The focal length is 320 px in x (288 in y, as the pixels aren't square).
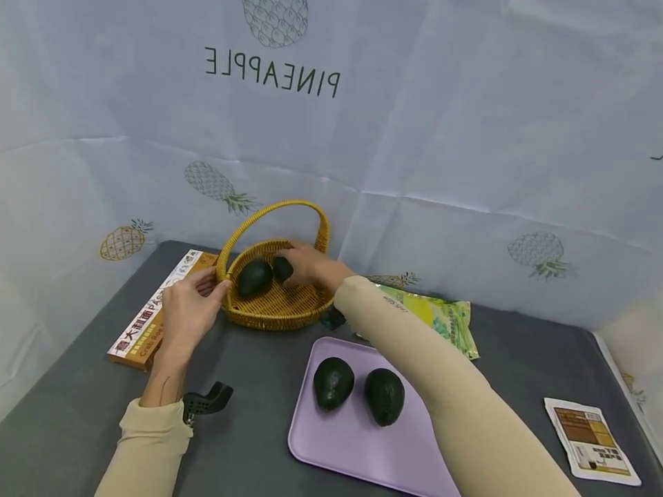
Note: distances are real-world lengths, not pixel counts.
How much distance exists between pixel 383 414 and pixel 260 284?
33.0 cm

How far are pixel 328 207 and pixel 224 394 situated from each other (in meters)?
0.365

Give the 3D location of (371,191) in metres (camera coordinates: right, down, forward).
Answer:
(0.068, -0.107, 0.544)

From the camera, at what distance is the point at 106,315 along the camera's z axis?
22.04 inches

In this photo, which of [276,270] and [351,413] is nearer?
[351,413]

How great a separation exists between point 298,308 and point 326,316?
150 millimetres

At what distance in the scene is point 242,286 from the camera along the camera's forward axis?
24.08 inches

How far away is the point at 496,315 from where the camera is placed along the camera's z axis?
0.762 m

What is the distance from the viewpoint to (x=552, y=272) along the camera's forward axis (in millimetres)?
655

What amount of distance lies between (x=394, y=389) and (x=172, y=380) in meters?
0.318

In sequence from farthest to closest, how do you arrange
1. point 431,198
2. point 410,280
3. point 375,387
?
point 410,280 > point 431,198 > point 375,387

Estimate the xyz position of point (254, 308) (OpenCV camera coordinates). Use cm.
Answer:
(-15.2, 13.2, 61.6)

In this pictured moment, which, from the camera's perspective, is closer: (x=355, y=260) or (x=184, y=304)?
(x=184, y=304)

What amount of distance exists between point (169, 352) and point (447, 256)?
0.540 metres

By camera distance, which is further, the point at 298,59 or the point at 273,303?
the point at 273,303

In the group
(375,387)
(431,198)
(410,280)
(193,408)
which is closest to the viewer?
(193,408)

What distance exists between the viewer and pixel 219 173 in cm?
56.2

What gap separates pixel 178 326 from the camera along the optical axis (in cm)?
39.1

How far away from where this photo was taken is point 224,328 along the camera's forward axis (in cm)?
59.7

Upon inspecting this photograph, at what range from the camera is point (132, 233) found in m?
0.676

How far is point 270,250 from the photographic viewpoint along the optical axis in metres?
0.686

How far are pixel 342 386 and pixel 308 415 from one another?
0.072 meters

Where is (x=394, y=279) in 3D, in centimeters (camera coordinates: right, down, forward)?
(14.0, 7.6, 72.5)
